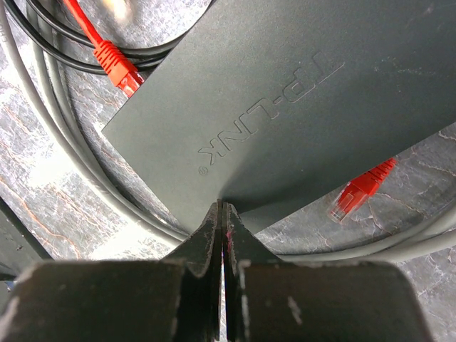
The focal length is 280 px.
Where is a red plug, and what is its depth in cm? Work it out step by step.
Location: (365, 185)
Edges: (330, 216), (394, 159)
Span in pixels = √((394 - 330)² + (216 - 159)²) = 86 px
Real span ≈ 4.8 cm
Distance from the camera = focal length × real span / span in pixels = 280 × 4.8 / 86 = 15.6 cm
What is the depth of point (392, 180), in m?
0.152
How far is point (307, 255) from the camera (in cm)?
17.9
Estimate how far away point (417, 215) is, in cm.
15.5
